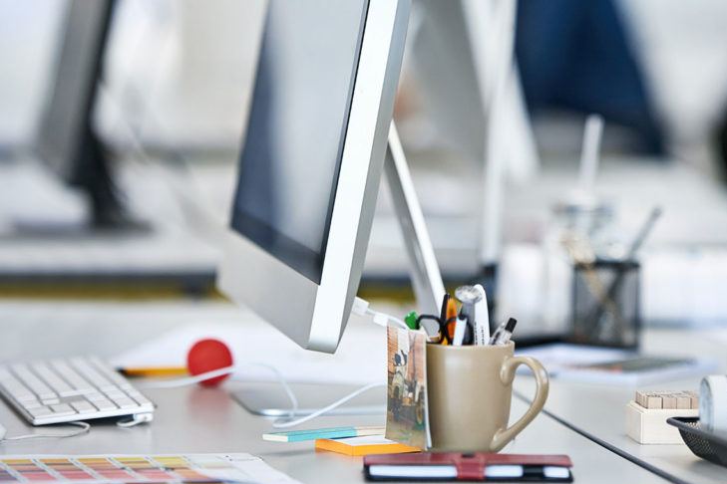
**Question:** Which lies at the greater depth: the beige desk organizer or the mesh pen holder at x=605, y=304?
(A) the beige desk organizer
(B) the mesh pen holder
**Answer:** (B) the mesh pen holder

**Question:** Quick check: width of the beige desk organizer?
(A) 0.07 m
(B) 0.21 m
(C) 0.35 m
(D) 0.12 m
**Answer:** (A) 0.07 m

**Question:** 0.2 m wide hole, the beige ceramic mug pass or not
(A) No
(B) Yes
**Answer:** (B) Yes

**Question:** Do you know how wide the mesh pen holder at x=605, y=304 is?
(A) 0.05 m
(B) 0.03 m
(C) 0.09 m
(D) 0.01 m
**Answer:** (C) 0.09 m

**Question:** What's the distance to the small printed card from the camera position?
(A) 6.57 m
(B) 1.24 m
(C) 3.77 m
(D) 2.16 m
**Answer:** (B) 1.24 m

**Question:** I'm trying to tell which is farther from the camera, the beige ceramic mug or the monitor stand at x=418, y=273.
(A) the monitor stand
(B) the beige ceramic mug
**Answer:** (A) the monitor stand

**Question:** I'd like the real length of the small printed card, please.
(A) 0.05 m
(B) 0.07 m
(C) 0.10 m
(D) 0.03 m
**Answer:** (C) 0.10 m

